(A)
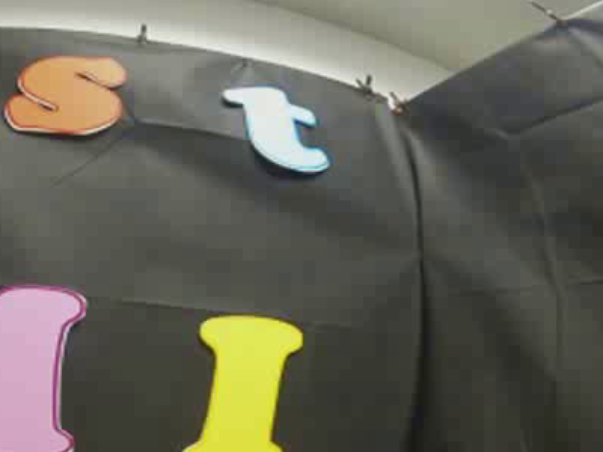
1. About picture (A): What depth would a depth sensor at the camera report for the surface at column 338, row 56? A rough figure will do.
193 centimetres
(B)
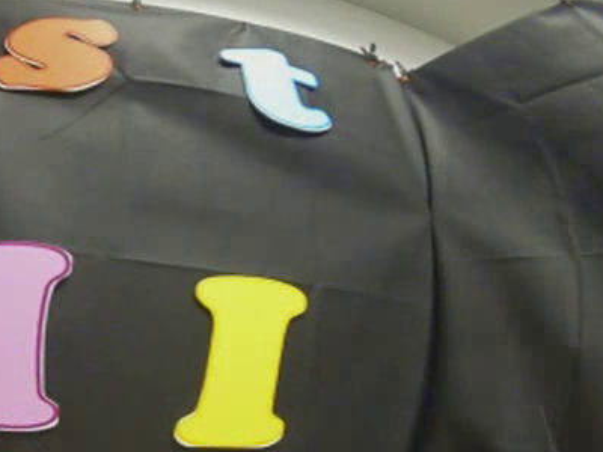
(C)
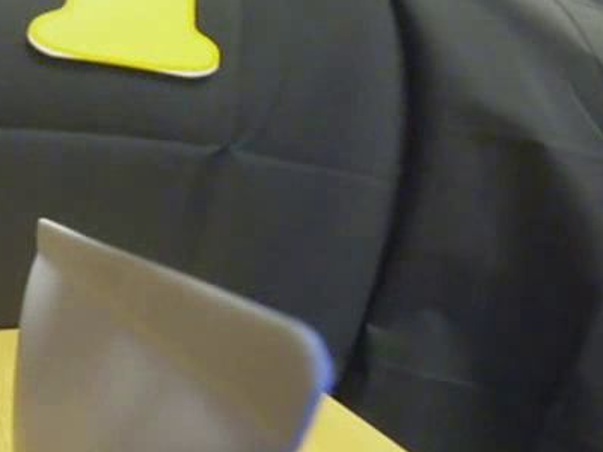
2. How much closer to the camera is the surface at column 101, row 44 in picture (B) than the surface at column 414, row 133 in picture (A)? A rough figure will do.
46 centimetres
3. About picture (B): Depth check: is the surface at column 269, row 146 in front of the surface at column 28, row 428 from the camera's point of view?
Nope
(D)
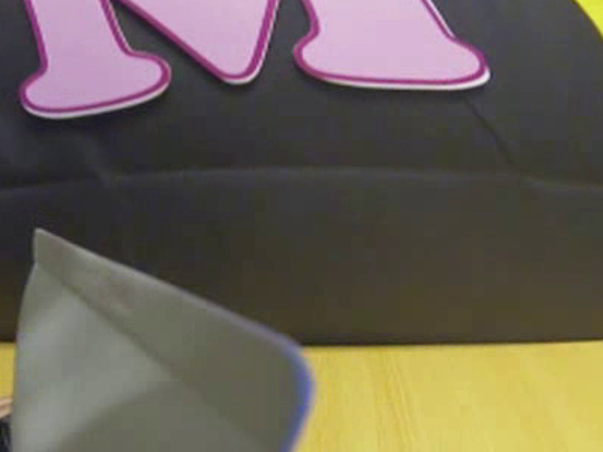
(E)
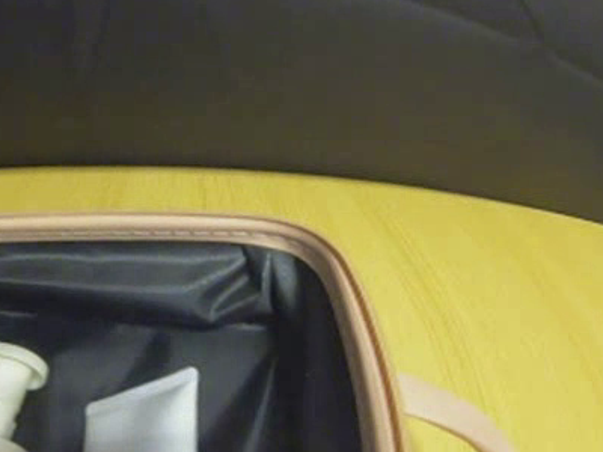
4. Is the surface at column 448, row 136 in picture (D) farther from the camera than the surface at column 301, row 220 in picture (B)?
Nope
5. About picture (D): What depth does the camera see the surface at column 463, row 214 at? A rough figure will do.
44 centimetres
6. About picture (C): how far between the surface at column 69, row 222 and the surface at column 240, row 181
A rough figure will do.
18 centimetres
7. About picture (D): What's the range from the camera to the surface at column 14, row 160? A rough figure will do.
37 centimetres
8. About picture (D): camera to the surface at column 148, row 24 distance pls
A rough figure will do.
34 centimetres
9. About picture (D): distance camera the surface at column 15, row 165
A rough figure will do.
37 centimetres
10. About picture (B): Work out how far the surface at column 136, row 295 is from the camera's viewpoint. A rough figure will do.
60 centimetres
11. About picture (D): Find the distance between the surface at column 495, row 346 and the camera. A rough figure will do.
49 centimetres
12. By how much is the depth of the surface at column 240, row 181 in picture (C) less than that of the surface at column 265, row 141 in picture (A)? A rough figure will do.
37 centimetres
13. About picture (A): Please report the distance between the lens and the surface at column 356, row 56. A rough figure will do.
201 centimetres
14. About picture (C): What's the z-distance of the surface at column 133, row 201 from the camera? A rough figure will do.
42 centimetres
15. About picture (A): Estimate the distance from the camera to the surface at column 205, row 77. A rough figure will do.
88 centimetres
